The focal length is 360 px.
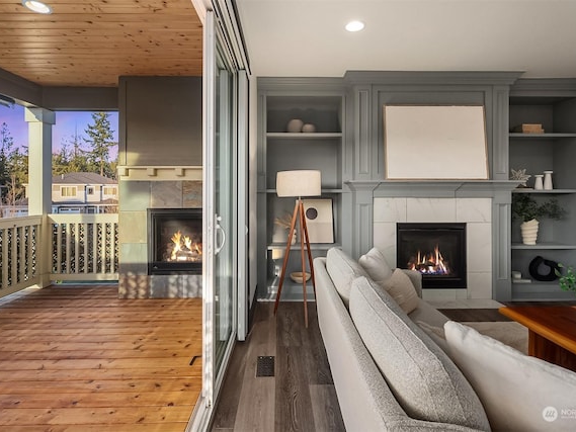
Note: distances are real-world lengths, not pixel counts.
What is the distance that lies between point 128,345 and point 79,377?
20.2 inches

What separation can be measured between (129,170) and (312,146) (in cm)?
219

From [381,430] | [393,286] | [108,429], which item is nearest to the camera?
[381,430]

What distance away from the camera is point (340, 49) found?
3344mm

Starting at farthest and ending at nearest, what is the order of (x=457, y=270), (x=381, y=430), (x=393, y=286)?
1. (x=457, y=270)
2. (x=393, y=286)
3. (x=381, y=430)

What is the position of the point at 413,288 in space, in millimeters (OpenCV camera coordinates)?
(861, 499, 2459)

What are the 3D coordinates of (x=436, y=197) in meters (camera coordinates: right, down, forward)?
(1.67, -0.20, 4.02)

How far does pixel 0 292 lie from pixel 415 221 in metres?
4.56

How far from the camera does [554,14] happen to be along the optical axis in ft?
8.90

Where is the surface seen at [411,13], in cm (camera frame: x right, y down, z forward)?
(93, -153, 271)

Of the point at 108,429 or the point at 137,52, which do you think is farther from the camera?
the point at 137,52

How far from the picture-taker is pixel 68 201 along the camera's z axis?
185 inches

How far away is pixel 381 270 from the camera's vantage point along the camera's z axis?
2.40 metres

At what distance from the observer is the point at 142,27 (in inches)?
119

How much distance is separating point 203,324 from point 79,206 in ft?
12.1

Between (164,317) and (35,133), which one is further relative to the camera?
(35,133)

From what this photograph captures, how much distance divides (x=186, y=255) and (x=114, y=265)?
3.66 ft

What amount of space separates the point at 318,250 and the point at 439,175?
63.8 inches

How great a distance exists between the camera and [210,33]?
185 cm

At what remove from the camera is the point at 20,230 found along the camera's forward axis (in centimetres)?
419

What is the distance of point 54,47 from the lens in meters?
3.34

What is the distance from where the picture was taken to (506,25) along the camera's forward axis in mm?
2890

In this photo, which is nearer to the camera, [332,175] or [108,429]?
[108,429]
